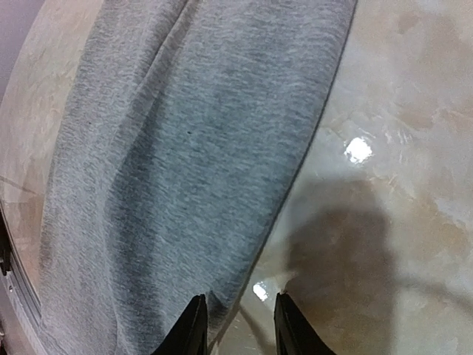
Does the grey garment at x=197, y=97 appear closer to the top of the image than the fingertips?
Yes.
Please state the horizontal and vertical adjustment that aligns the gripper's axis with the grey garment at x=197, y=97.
It's 2.0 centimeters left and 7.3 centimeters up in the gripper's frame.
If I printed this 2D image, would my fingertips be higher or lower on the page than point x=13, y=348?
The fingertips are higher in the 2D image.
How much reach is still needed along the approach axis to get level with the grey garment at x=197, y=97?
5.6 centimeters forward.
